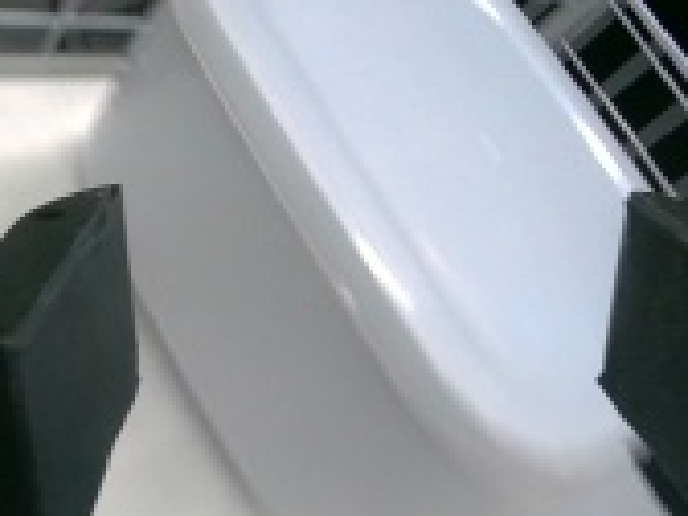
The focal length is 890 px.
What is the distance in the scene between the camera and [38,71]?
486 mm

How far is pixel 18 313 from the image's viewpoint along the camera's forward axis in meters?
0.08

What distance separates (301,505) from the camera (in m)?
0.40

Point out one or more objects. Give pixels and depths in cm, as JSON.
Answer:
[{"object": "container", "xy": [411, 198], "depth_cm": 35.2}]

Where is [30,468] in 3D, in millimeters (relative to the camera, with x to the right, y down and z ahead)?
(-28, 19, 78)

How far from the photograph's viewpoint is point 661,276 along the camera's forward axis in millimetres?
101

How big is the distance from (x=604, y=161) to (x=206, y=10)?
225mm

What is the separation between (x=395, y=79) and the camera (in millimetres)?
394

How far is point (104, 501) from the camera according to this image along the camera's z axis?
365 millimetres

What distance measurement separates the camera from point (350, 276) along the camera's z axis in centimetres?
33.1

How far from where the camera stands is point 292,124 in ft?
1.11

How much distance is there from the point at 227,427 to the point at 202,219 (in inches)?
3.93

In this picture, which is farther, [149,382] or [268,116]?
[149,382]

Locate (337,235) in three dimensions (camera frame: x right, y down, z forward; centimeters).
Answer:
(-0.3, -0.8, 33.0)

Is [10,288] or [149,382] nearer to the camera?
[10,288]

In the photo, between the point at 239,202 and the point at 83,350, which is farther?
the point at 239,202

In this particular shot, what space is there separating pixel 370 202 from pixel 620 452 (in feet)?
0.44

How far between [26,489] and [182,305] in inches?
13.23
